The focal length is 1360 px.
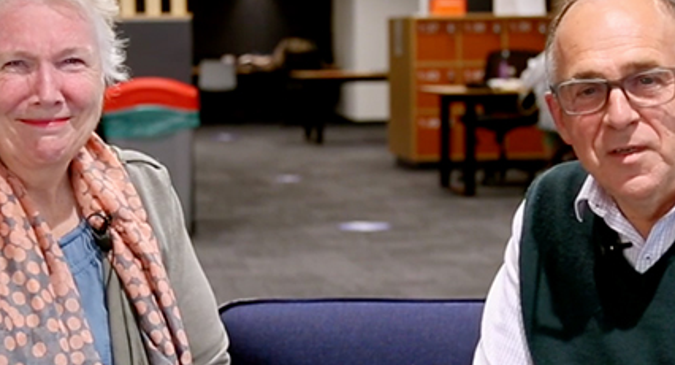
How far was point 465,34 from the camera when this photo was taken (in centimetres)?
1437

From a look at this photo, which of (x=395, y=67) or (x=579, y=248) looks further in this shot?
(x=395, y=67)

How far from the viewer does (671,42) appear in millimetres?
1928

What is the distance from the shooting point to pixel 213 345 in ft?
7.21

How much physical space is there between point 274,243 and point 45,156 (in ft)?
23.2

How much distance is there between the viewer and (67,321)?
200cm

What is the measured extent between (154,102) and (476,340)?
21.1 ft

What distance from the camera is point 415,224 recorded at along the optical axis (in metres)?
10.1

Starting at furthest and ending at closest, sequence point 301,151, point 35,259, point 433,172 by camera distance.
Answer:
point 301,151, point 433,172, point 35,259

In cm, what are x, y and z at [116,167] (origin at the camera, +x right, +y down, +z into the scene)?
(-36, -2, 219)

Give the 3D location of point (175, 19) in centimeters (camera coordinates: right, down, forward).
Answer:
(-103, -103, 866)

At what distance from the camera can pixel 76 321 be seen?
79.2 inches

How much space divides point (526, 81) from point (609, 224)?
9290mm

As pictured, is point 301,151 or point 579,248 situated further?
point 301,151

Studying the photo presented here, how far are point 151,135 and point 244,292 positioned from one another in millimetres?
1939

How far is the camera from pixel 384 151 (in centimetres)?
1658

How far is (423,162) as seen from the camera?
14.4 metres

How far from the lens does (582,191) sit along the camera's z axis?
207cm

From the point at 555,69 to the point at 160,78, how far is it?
6975mm

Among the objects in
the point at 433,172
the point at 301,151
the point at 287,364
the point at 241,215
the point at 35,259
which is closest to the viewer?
the point at 35,259

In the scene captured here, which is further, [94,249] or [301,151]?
[301,151]

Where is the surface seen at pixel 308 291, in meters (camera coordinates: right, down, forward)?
(-0.16, 0.59, 7.41)

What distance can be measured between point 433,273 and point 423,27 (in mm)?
6766
